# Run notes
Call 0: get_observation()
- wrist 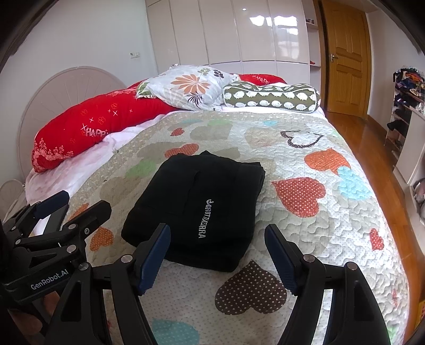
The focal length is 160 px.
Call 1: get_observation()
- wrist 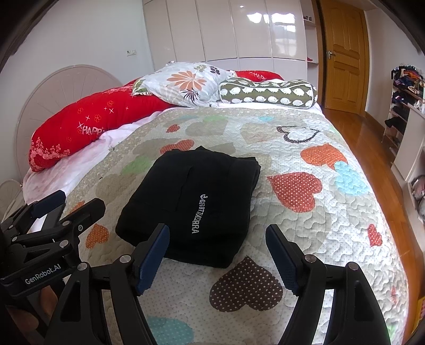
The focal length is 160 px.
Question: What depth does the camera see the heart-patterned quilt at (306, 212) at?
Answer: Looks like 21.4 cm.

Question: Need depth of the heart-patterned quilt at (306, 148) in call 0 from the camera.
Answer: Its depth is about 34.2 cm.

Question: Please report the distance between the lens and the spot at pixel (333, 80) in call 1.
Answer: Its depth is about 169.0 cm.

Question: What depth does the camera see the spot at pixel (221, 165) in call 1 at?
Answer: 25.1 cm.

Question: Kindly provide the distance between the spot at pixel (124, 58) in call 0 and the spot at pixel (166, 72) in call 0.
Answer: Around 145.7 cm.

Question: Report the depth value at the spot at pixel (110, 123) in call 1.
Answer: Roughly 64.2 cm.

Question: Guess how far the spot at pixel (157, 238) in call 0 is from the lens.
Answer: It's 9.2 cm away.

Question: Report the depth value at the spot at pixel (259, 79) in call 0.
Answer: About 95.5 cm.

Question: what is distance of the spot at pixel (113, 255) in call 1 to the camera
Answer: I'd estimate 20.0 cm.

